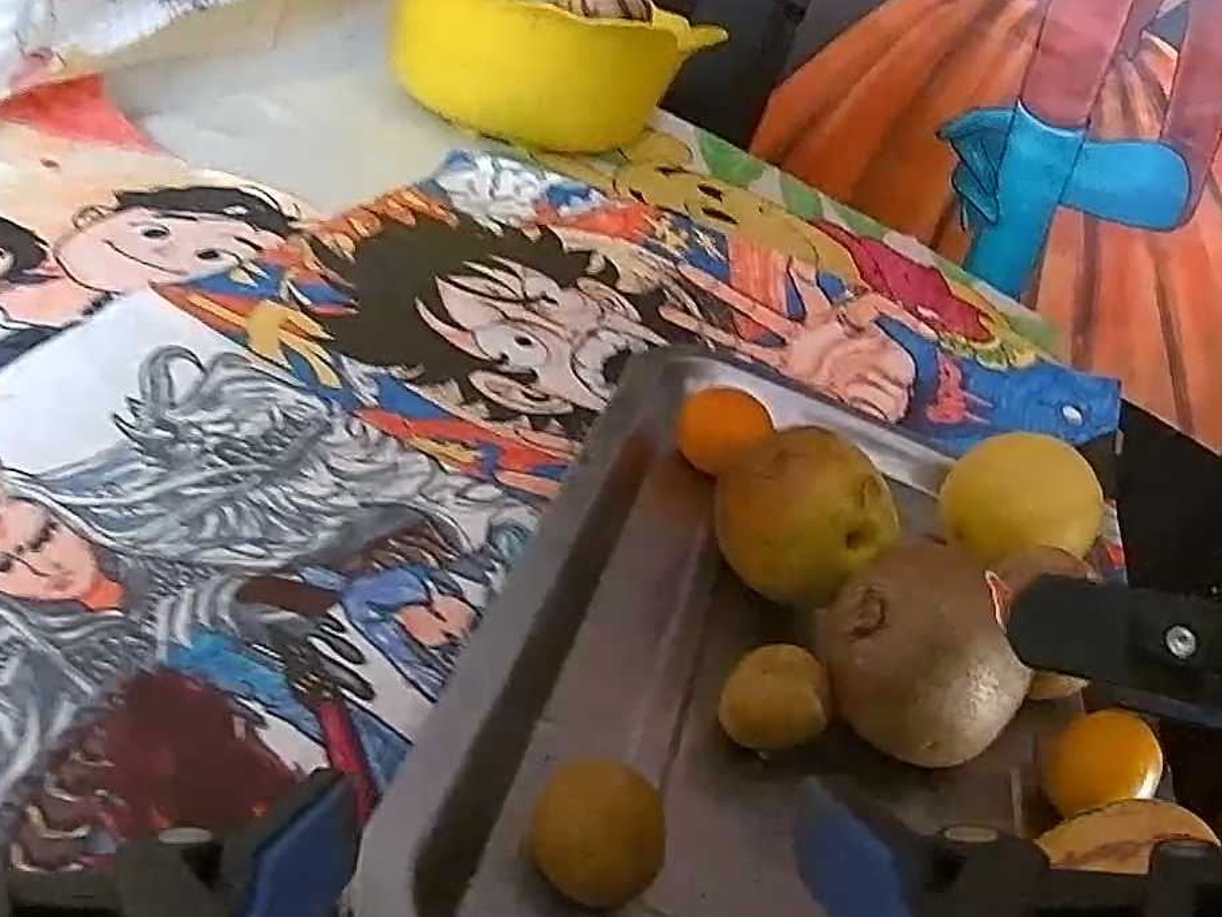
Q1. Which way, up or down in the image, would the yellow bowl at x=512, y=69 have to slide to end up at the bare dark metal tray at x=608, y=647?
A1. down

Q2. Is the small round yellow-brown fruit at x=594, y=842 too wide for fingers limited to a 10 millimeters opening? Return a boolean.
A2. True

Q3. The yellow bowl at x=512, y=69 is fixed. To meet it, should the small round yellow-brown fruit at x=594, y=842 go farther from the camera or closer to the camera? Reply with one of those two words.
A3. farther

Q4. What is the depth of the yellow round fruit at x=1012, y=494 relative to the small round yellow-brown fruit at x=594, y=842, as seen from the camera: farther or closer?
A4. farther

Q5. Which way across the photo must the yellow round fruit at x=1012, y=494 be dragged so that it reaches the bare dark metal tray at x=608, y=647? Answer right or left.
A5. left

